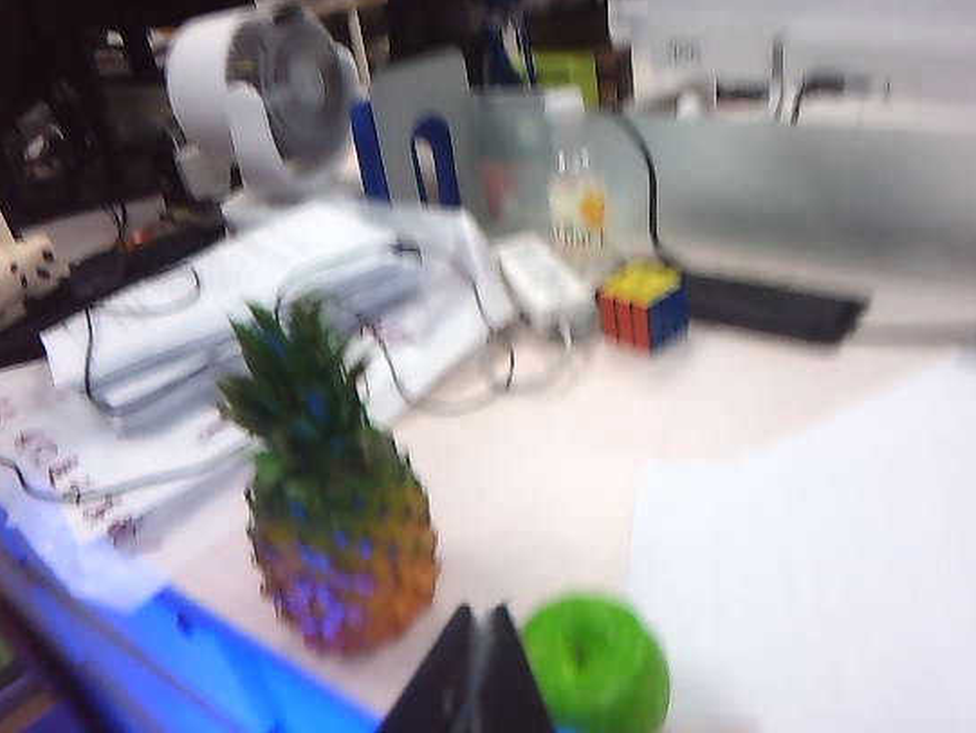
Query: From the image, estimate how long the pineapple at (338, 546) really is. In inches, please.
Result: Looks like 8.1 inches.
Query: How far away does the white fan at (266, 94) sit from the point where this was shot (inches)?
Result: 39.3 inches.
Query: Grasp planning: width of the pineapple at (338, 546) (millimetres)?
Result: Best guess: 87 millimetres.
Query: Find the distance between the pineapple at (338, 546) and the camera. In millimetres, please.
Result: It's roughly 440 millimetres from the lens.
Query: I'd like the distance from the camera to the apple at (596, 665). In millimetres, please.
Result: Around 375 millimetres.
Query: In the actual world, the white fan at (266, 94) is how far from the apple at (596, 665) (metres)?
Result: The distance is about 0.834 metres.
